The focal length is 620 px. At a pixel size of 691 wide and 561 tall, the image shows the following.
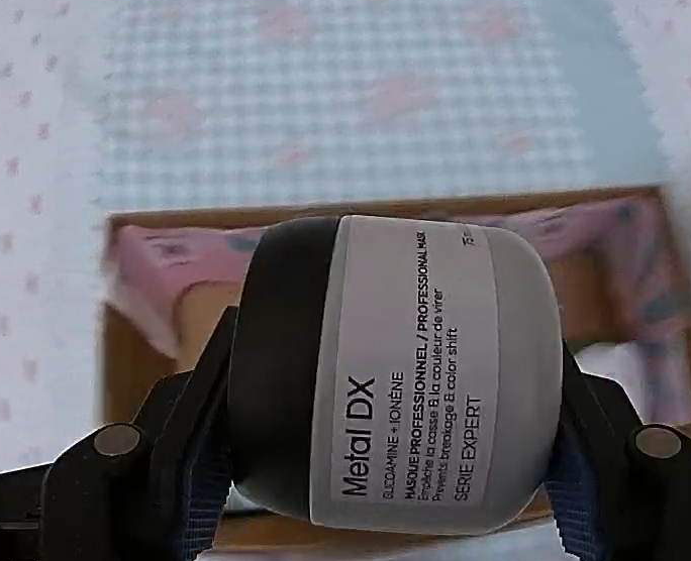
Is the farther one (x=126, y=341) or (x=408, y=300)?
(x=126, y=341)

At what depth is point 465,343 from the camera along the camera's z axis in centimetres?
8.9

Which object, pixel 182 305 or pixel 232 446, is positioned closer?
pixel 232 446

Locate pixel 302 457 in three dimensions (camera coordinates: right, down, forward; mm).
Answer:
(-7, 27, 90)

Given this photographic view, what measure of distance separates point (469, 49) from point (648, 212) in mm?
204

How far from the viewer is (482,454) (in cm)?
8.8

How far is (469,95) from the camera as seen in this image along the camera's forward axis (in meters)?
0.439

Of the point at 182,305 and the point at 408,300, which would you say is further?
the point at 182,305

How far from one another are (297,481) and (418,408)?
0.022 meters

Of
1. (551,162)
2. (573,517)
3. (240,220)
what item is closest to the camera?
(573,517)

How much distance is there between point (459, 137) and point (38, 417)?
35.2 cm

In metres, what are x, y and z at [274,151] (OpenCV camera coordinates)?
(-0.050, -0.089, 0.428)

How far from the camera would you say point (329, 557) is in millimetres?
305

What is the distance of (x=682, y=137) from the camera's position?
429 mm

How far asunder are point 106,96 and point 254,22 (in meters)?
0.130

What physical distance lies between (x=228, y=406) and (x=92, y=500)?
0.092ft

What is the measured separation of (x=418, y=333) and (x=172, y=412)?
0.039 meters

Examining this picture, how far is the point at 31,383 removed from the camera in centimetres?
38.2

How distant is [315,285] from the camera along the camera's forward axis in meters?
0.093

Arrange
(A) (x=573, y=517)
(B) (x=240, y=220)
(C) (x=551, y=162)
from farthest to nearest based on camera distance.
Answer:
(C) (x=551, y=162) > (B) (x=240, y=220) > (A) (x=573, y=517)

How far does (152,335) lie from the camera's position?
37.4 cm

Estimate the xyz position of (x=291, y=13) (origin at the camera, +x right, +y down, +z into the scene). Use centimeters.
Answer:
(-4.5, -20.9, 45.8)

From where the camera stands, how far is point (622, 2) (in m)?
0.463
